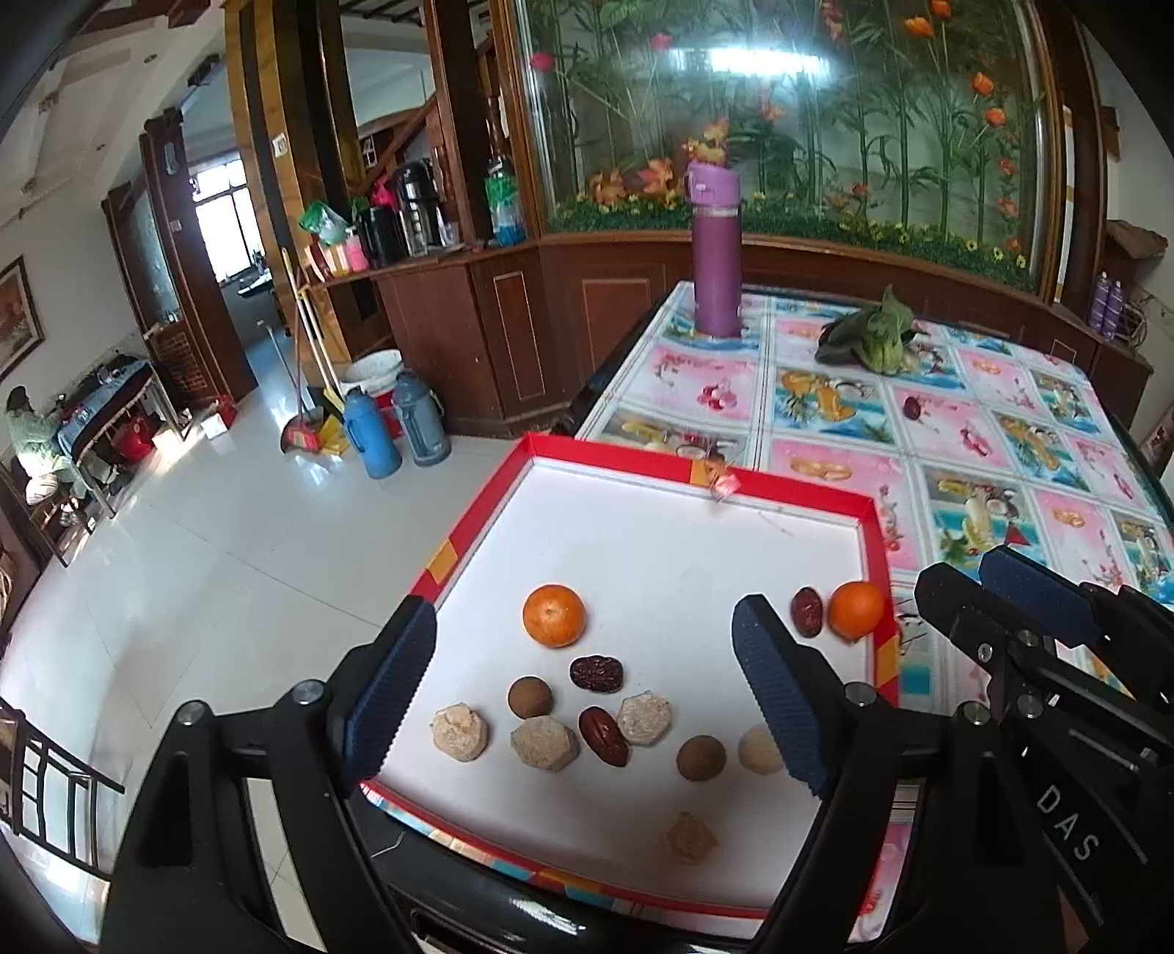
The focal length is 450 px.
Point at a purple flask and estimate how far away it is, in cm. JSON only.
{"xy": [715, 190], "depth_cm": 41.8}
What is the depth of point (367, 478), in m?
1.69
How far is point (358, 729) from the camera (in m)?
0.06
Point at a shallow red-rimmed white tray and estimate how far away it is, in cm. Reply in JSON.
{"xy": [629, 528], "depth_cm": 29.7}
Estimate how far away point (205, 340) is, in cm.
230.9
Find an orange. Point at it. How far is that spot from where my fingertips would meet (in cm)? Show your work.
Where the fingertips would meet: pixel (581, 601), depth ≈ 13.1 cm
Orange: pixel (552, 614), depth ≈ 22.2 cm
Forward = object depth - fingertip depth = 22.2 - 13.1 = 9.1 cm
Right of the fingertips ≈ -1.5 cm
Down from the fingertips ≈ 3.2 cm
Distance = √(forward² + right² + down²) = √(9.1² + (-1.5)² + 3.2²) = 9.8 cm
